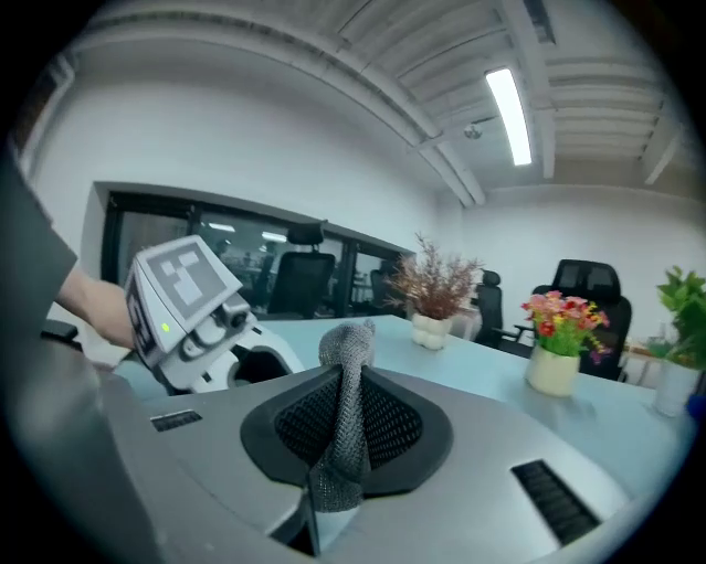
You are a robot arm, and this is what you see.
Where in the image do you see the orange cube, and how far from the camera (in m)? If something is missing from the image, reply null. null
